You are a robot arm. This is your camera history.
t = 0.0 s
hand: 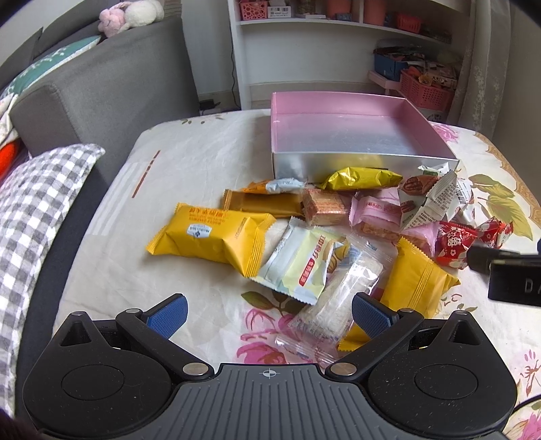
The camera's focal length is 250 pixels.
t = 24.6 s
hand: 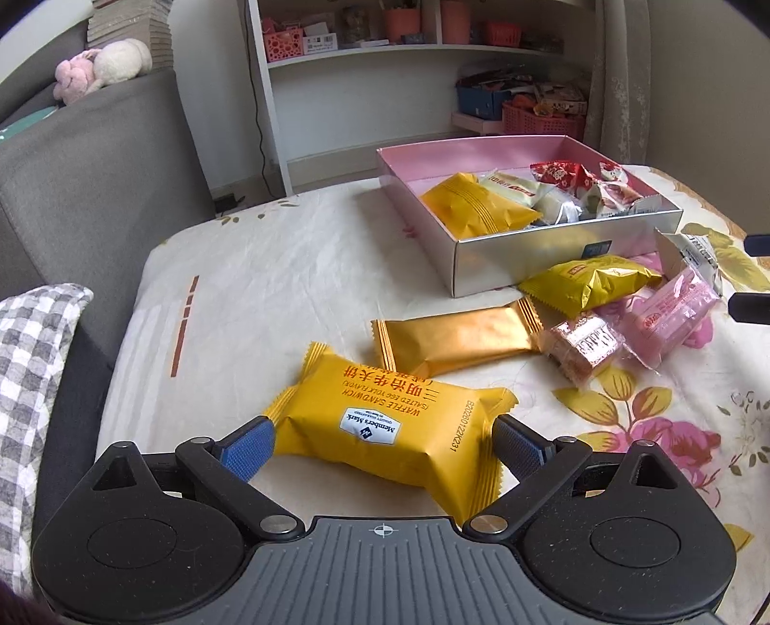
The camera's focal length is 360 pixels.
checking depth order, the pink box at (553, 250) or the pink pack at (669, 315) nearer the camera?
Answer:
the pink pack
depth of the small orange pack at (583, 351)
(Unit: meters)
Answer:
0.177 meters
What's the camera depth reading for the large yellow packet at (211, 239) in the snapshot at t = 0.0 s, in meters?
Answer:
0.214 meters
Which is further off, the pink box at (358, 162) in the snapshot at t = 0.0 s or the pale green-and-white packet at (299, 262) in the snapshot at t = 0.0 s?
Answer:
the pink box
